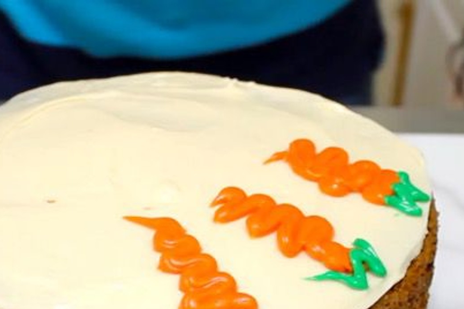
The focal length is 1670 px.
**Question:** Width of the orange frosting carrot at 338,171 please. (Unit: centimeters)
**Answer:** 2.0

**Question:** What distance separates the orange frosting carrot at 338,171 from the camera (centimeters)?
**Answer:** 73.1

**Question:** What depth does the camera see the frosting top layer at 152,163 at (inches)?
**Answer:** 28.9

